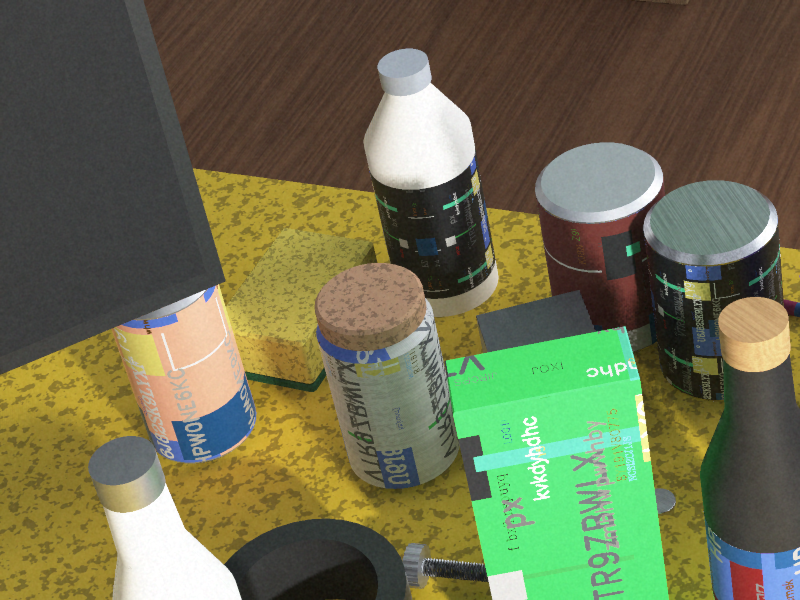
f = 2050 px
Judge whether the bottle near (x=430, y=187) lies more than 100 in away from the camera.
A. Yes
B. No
B
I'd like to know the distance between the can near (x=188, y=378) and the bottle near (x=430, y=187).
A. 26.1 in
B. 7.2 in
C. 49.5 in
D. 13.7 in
B
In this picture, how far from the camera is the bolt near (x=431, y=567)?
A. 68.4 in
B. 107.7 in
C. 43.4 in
C
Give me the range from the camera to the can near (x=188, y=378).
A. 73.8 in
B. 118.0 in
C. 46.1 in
C
